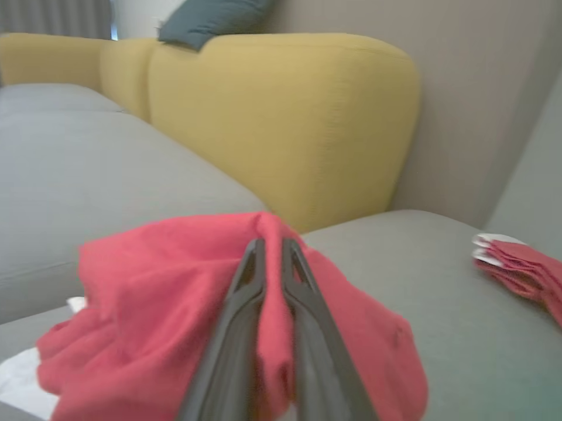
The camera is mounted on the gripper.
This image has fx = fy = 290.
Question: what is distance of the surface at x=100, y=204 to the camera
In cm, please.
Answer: around 47 centimetres

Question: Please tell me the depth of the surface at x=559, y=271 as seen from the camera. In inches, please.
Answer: around 13 inches

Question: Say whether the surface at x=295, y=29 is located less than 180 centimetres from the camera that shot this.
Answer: yes

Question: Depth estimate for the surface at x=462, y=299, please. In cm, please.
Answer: around 33 centimetres

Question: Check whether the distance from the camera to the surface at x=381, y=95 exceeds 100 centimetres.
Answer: no

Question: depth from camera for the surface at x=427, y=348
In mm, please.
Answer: around 254 millimetres

